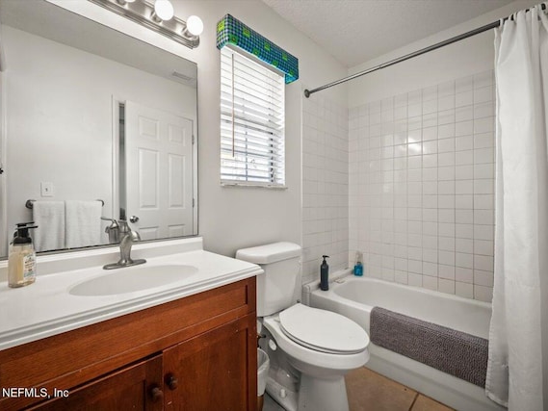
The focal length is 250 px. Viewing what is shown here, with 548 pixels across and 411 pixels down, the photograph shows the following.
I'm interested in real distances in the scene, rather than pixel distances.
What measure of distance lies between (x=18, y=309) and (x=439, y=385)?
198 cm

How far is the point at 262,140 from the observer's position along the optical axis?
175cm

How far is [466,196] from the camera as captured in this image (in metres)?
1.94

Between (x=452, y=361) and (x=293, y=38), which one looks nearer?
(x=452, y=361)

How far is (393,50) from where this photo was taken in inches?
89.8

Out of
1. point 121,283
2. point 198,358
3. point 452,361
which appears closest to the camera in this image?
point 198,358

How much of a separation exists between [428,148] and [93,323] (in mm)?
2402

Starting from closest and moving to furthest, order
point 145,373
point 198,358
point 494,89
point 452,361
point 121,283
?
point 145,373, point 198,358, point 121,283, point 452,361, point 494,89

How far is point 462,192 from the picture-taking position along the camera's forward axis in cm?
195

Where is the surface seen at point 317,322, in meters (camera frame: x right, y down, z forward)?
(0.24, 0.65, 1.39)

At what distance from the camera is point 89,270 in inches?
38.0

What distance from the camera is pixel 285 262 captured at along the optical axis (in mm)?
1534

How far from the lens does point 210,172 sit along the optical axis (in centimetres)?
143

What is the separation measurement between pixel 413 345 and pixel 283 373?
2.66 ft

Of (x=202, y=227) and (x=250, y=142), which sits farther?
(x=250, y=142)

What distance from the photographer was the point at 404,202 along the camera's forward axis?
2224mm

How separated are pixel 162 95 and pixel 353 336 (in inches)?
61.0

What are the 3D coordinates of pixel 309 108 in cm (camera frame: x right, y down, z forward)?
(29, -80, 207)

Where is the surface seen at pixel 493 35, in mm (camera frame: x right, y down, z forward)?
(1565, -1217, 1810)

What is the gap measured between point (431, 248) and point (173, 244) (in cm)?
199

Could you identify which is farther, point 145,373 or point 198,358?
point 198,358

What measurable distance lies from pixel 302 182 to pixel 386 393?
59.0 inches

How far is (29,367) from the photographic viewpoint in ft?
1.78
